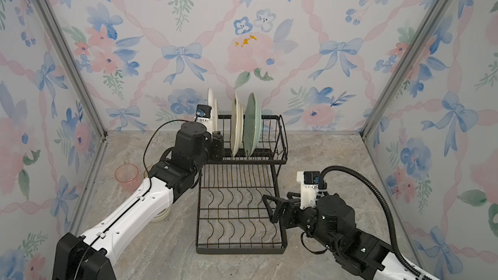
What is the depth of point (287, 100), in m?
1.15
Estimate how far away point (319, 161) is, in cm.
113.6
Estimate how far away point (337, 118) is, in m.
1.22
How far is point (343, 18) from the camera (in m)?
0.90
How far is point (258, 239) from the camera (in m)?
0.92
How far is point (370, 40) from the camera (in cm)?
94.3
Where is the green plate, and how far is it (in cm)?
(252, 140), 76.4 cm
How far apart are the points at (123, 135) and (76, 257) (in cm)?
86.0
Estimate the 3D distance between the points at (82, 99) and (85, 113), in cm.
6.9
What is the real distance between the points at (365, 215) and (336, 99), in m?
0.48
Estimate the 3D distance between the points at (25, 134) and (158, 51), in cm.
49.7
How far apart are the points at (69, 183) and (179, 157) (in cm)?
61.3
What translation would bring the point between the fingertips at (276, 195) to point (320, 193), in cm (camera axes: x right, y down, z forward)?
7.6, -1.7, -11.4
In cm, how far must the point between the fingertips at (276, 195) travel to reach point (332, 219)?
21.7
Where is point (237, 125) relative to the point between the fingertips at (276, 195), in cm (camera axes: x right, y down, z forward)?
-10.6, -19.0, -0.2
